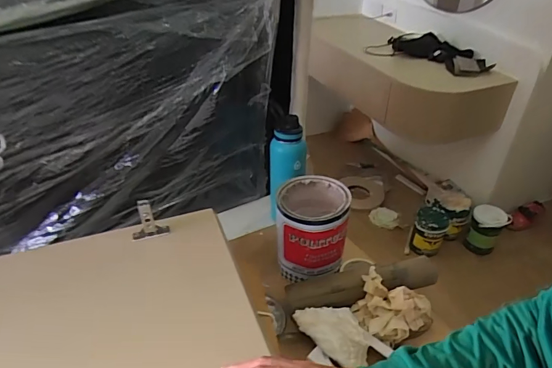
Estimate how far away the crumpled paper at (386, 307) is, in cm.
80.5
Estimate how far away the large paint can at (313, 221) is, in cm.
91.1
